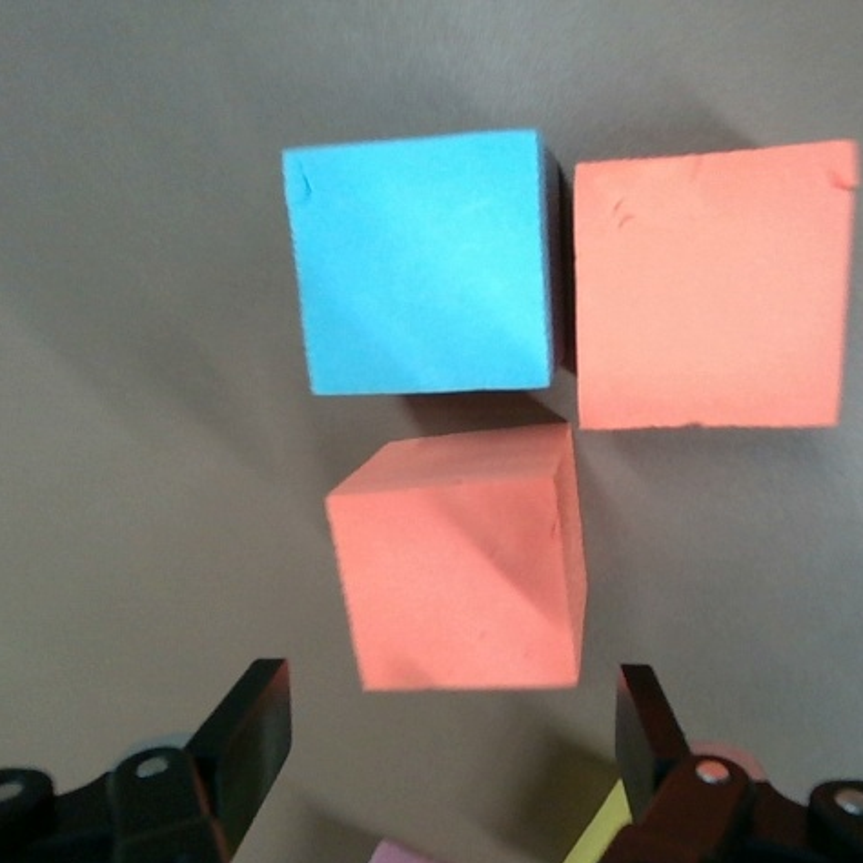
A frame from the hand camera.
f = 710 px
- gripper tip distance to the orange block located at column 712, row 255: 12.0cm
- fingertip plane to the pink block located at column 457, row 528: 1.9cm
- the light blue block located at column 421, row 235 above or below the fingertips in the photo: above
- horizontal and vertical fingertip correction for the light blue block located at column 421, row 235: left by 0.8cm and up by 11.1cm
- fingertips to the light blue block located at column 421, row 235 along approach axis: 1.2cm
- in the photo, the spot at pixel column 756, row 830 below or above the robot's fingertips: below
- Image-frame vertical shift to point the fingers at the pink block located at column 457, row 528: up
